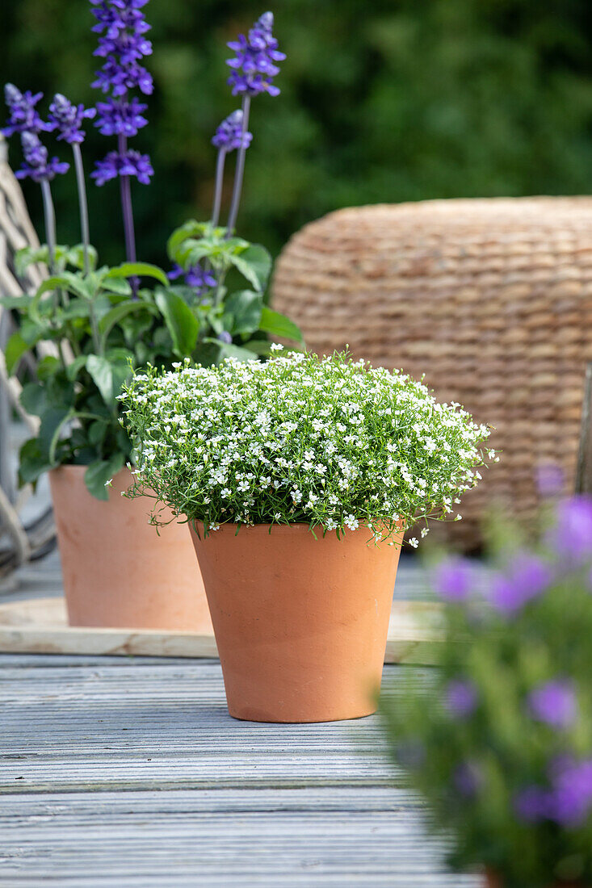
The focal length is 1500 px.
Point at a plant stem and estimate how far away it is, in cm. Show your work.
Location: (128, 213)
Edge pixels: (119, 133), (135, 296)
Span in the image = sqrt((135 - 119)^2 + (296 - 133)^2) = 164 px
Actual span: about 12.9 cm
Distance = focal length * actual span / span in the image = 1500 * 12.9 / 164 = 118.0 cm
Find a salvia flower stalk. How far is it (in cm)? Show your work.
Location: (249, 85)
Edge pixels: (228, 232), (264, 12)
Span in the image = sqrt((264 - 228)^2 + (232 - 12)^2) = 223 px
Actual span: about 17.4 cm
Distance = focal length * actual span / span in the image = 1500 * 17.4 / 223 = 117.0 cm
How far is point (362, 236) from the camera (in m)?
1.559
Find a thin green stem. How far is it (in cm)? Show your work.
Location: (238, 170)
Edge pixels: (229, 236), (249, 96)
Span in the image = sqrt((249 - 229)^2 + (236 - 96)^2) = 141 px
Actual span: about 11.5 cm
Distance = focal length * actual span / span in the image = 1500 * 11.5 / 141 = 122.3 cm
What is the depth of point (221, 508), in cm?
96.6
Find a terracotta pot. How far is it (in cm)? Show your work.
Location: (298, 620)
Edge pixels: (257, 525), (342, 718)
Span in the image = sqrt((342 - 257)^2 + (718 - 525)^2) = 211 px
Actual span: about 13.6 cm
Distance = focal length * actual span / span in the image = 1500 * 13.6 / 211 = 96.7 cm
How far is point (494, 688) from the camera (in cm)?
67.0
